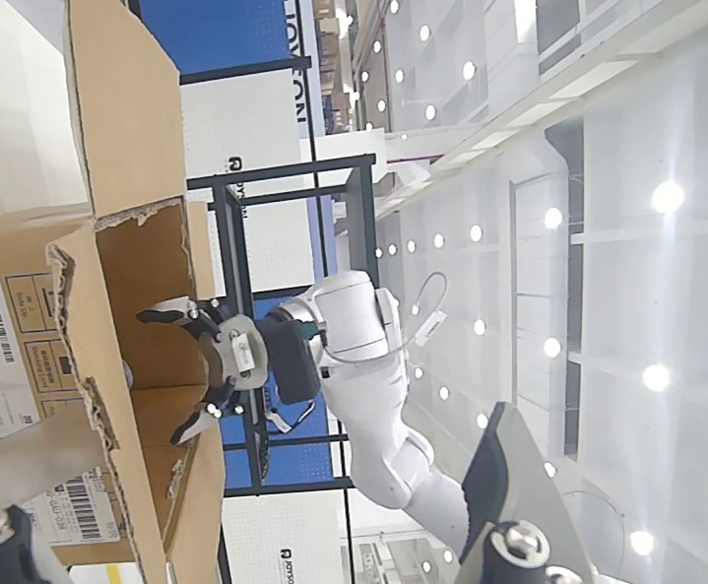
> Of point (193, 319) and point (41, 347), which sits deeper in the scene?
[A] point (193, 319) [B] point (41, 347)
A
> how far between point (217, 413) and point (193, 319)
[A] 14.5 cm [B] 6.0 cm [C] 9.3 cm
C
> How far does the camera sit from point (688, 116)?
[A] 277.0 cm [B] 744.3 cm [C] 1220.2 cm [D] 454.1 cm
D
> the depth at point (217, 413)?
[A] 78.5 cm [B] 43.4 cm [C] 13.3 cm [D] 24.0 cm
B
